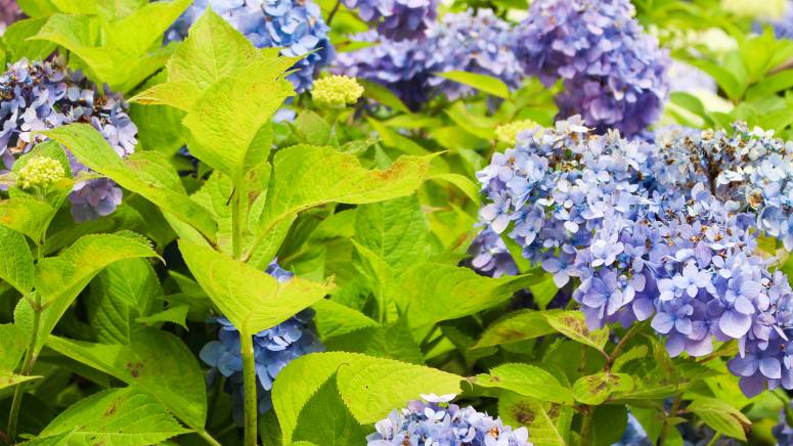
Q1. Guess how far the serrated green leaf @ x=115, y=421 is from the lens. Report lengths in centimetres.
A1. That's 108.8 cm.

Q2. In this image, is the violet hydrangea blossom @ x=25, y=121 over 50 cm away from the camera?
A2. yes

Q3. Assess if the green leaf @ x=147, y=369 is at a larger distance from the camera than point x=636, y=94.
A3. no

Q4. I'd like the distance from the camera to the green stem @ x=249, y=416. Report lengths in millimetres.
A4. 1131 mm or so.

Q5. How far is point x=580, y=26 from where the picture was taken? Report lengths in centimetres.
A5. The depth is 149.6 cm.

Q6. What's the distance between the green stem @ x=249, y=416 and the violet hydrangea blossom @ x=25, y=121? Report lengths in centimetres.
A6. Approximately 29.2 cm.

